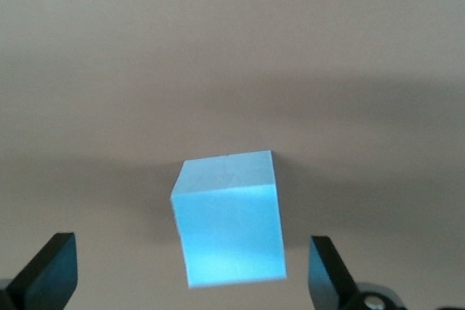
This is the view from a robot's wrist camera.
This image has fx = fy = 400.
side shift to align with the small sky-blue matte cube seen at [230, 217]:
1.6 centimeters right
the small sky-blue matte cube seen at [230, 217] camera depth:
22.3 centimeters
